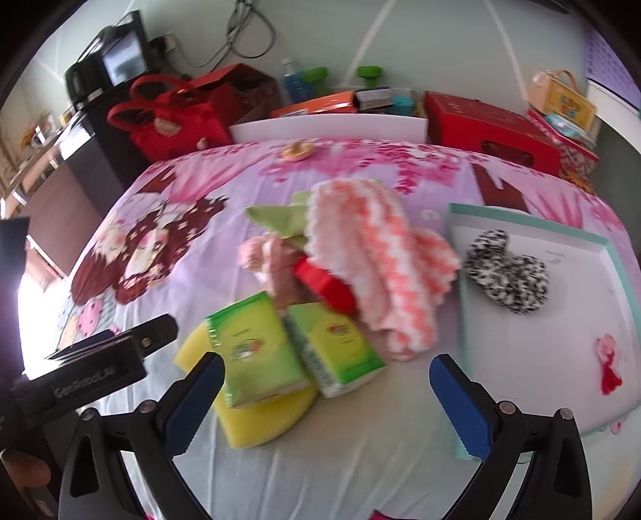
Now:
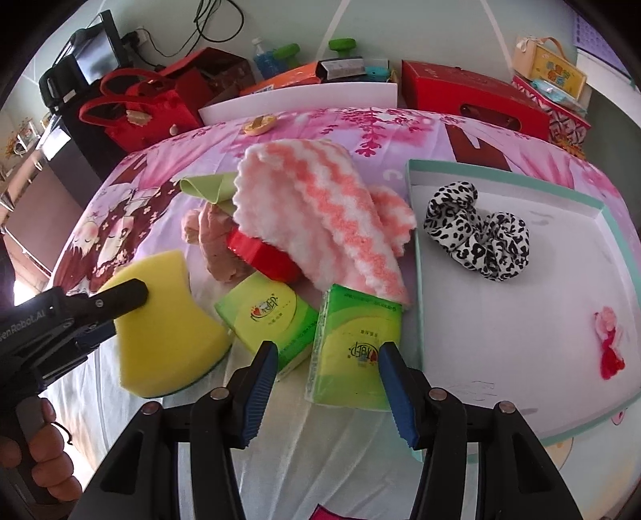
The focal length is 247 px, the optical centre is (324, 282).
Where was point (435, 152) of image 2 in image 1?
[464, 192]
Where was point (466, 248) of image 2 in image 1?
[498, 287]
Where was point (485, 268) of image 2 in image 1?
[512, 303]
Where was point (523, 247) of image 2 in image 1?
[543, 286]
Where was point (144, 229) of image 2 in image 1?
[182, 246]
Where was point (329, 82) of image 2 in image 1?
[362, 113]
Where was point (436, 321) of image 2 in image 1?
[473, 348]
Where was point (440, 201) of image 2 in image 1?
[480, 246]
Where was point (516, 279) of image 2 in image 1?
[536, 312]
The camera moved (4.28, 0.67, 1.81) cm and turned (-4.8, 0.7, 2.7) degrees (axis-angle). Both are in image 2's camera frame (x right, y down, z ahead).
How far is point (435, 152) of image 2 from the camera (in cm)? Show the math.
Same point in image 1: (464, 192)
Lens distortion: too large to triangulate
Estimated depth ≈ 25.0 cm
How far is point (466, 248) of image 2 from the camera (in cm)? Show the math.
Same point in image 1: (498, 287)
Lens distortion: too large to triangulate
Estimated depth ≈ 14.7 cm
